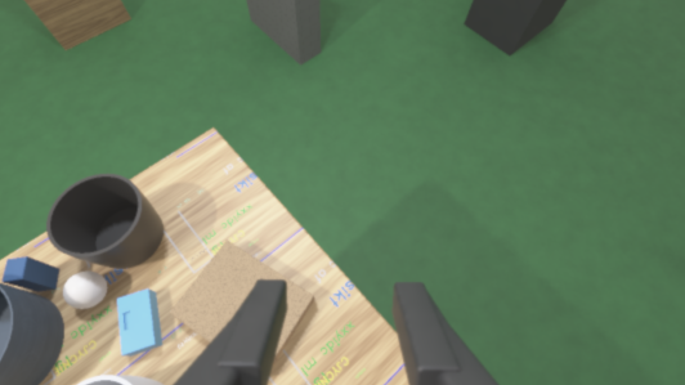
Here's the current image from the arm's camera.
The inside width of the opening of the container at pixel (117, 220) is 9.4 centimeters.
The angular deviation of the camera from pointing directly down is 26 deg.
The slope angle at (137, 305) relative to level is 1 deg.
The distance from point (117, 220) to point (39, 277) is 10.3 centimeters.
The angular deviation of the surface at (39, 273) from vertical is 0 deg.
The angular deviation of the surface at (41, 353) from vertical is 2 deg.
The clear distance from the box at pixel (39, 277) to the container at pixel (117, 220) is 3.7 centimeters.
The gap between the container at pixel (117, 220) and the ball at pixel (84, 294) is 0.9 centimeters.
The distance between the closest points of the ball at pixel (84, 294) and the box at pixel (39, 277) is 2.8 centimeters.
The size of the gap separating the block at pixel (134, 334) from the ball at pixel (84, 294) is 1.9 centimeters.
